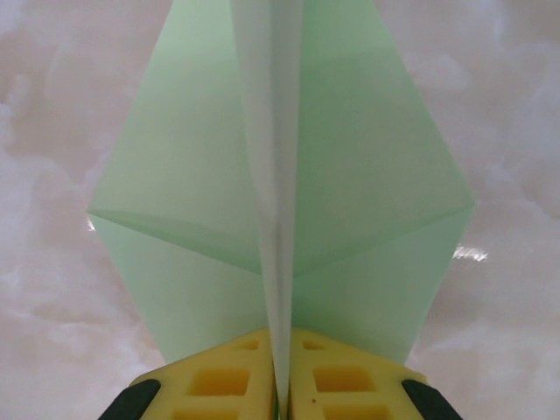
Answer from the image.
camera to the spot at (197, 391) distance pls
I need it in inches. 2.7 inches
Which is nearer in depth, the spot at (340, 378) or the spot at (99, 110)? The spot at (340, 378)
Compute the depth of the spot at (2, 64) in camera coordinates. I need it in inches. 4.3 inches
